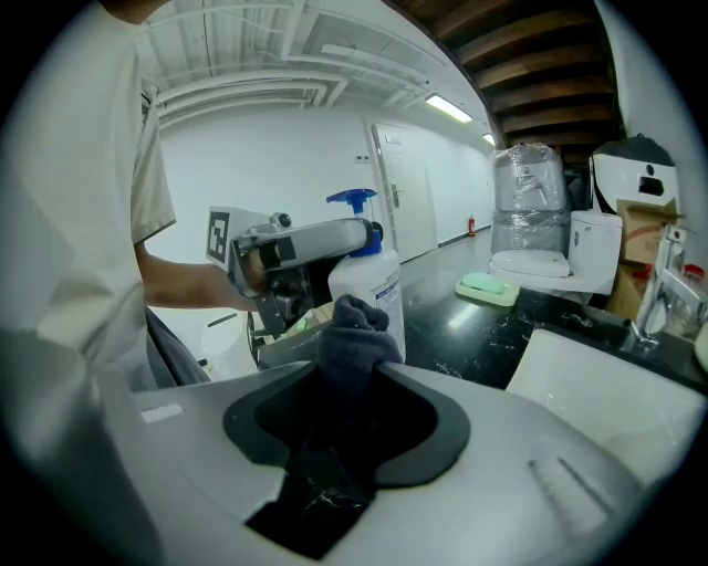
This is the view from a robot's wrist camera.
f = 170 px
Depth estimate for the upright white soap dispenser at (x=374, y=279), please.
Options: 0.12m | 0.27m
0.12m
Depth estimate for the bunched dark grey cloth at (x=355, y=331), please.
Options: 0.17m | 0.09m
0.09m
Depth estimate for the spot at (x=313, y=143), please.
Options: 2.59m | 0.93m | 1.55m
1.55m
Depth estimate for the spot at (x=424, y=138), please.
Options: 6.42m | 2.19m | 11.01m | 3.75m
2.19m
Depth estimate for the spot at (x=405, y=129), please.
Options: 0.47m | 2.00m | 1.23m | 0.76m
2.00m
